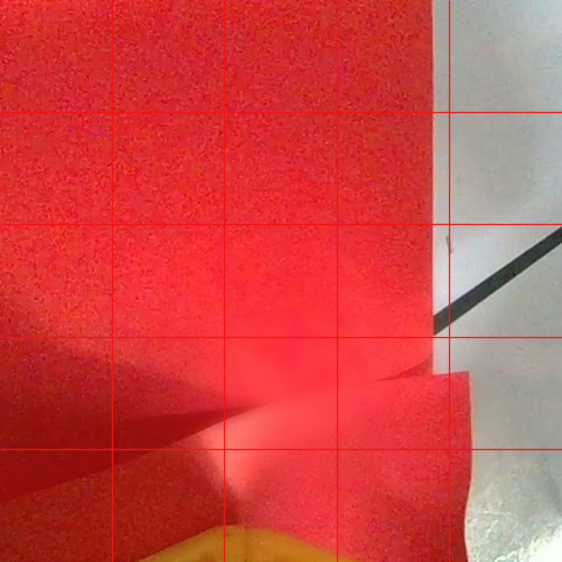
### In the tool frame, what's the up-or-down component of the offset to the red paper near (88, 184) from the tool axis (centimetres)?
5.5 cm up

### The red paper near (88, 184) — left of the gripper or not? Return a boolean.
true

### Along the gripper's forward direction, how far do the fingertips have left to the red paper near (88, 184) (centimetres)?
around 0.5 cm

